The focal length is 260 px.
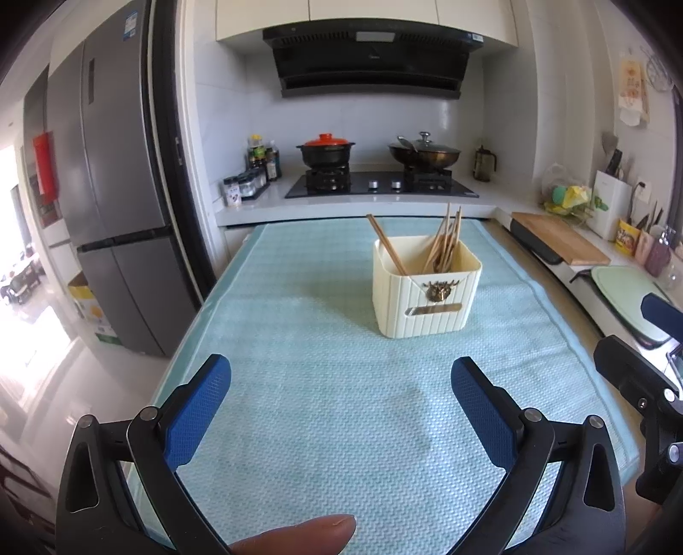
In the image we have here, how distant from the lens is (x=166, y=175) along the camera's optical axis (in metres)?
0.711

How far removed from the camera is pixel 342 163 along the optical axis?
1.044m

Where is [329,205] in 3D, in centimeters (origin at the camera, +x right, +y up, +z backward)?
(-3.3, 25.9, -85.5)

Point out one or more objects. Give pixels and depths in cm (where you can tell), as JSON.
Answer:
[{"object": "black hob", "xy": [380, 186], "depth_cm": 101.0}, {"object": "red-lidded pot", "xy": [327, 150], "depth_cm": 96.6}, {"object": "cream ribbed utensil holder", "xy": [427, 295], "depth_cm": 37.8}, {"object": "grey refrigerator", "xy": [107, 205]}, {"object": "lidded wok", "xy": [425, 152], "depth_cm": 89.4}, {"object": "pale teal woven mat", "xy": [325, 427], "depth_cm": 30.7}]

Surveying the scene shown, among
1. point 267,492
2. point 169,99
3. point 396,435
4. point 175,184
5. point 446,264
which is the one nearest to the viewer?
point 267,492

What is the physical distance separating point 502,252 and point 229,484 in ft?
2.672

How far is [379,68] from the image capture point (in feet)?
2.968

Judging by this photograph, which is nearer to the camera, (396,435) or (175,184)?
(396,435)

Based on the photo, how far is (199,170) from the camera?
735mm

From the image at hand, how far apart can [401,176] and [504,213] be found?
1.792 feet

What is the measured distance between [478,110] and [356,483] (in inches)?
64.23

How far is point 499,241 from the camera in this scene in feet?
2.353

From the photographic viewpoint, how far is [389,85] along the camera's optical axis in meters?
0.988

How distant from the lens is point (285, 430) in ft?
0.992

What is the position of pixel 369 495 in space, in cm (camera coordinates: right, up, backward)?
(3.4, -23.9, -22.4)

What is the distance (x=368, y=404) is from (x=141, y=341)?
5.009 ft

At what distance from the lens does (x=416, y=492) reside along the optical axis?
21.9cm

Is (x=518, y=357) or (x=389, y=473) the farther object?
(x=518, y=357)
